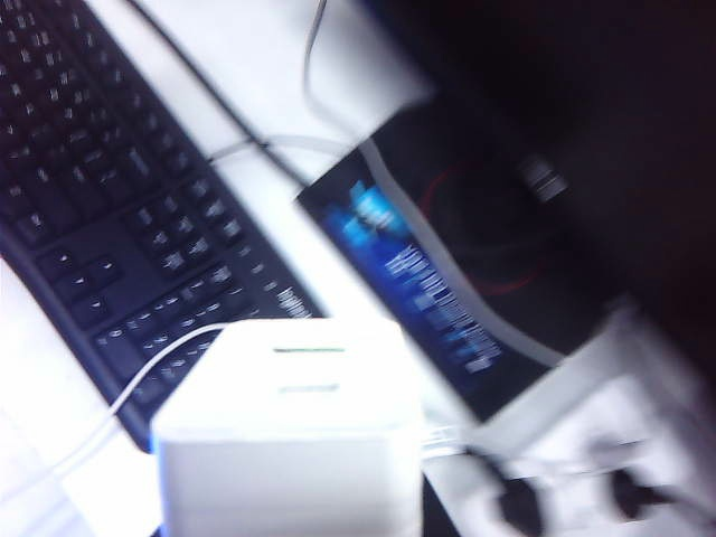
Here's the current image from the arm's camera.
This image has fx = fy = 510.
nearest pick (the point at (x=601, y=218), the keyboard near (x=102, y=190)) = the point at (x=601, y=218)
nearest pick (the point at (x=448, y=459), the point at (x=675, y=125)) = the point at (x=675, y=125)
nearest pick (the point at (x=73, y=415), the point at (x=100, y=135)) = the point at (x=73, y=415)
